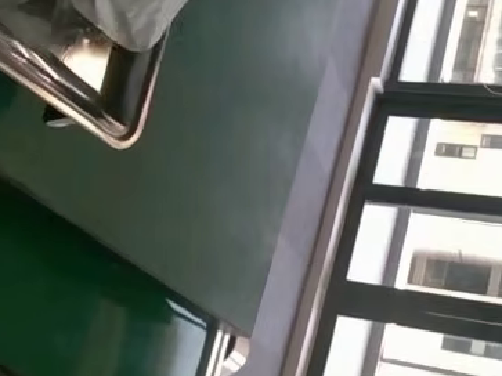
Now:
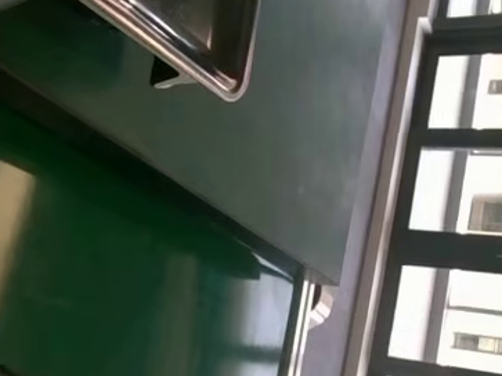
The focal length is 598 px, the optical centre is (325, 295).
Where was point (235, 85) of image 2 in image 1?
[126, 132]
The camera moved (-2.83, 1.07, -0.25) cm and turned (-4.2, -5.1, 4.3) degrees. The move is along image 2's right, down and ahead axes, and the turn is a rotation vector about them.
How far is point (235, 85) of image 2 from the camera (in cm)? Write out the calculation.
Match in image 1: (126, 132)
Lens distortion: small
Corrected for the turn = (126, 132) rotated by (4.2, 5.1, -4.3) degrees = (167, 102)
Parallax in x = 167 − 235 = -68 px
Pixels from centre = 167 − 325 = -158 px
Depth = (focal length × move right − pixels from centre × move ahead) ÷ parallax = (598 × (-2.83) − (-158) × (-0.25)) ÷ (-68) = (-1692.34 − 39.5) ÷ (-68) = -1731.84 ÷ (-68) = 25.5 cm
